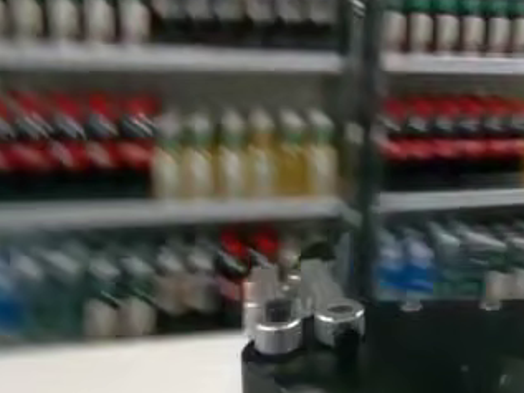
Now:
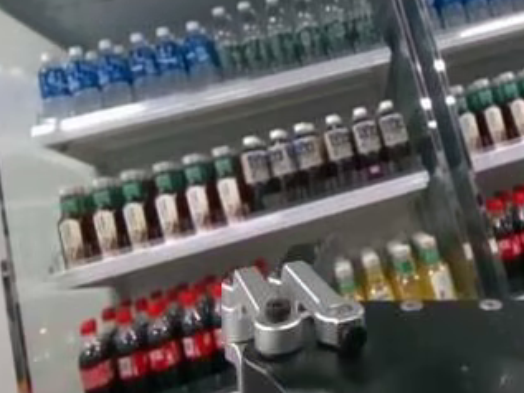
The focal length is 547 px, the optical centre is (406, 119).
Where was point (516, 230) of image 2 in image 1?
[408, 135]
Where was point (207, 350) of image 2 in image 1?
[83, 165]
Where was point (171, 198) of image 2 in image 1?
[68, 1]
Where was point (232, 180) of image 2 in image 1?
[138, 3]
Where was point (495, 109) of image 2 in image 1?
[424, 17]
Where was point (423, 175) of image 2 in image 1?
[337, 60]
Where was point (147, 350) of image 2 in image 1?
[15, 146]
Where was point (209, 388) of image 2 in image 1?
[72, 197]
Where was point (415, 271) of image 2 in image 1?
[301, 145]
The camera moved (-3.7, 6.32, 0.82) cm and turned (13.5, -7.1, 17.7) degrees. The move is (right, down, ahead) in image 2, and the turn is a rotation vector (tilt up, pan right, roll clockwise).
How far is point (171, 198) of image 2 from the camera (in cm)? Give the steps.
In image 1: (68, 1)
Lens distortion: small
Without the rotation = (68, 1) rotated by (-13.5, 7.1, -17.7) degrees = (156, 224)
Shift in y = 224 - 198 = 26 px
Pixels from centre = 224 - 119 = 105 px
Depth = (focal length * move down - pixels from centre * move ahead) / shift = (547 * 6.32 - 105 * 0.82) / 26 = (3457.04 - 86.1) / 26 = 3370.94 / 26 = 129.7 cm
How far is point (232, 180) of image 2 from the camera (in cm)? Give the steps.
In image 1: (138, 3)
Lens distortion: small
Without the rotation = (138, 3) rotated by (-13.5, 7.1, -17.7) degrees = (216, 206)
Shift in y = 206 - 180 = 26 px
Pixels from centre = 206 - 119 = 87 px
Depth = (focal length * move down - pixels from centre * move ahead) / shift = (547 * 6.32 - 87 * 0.82) / 26 = (3457.04 - 71.34) / 26 = 3385.7 / 26 = 130.2 cm
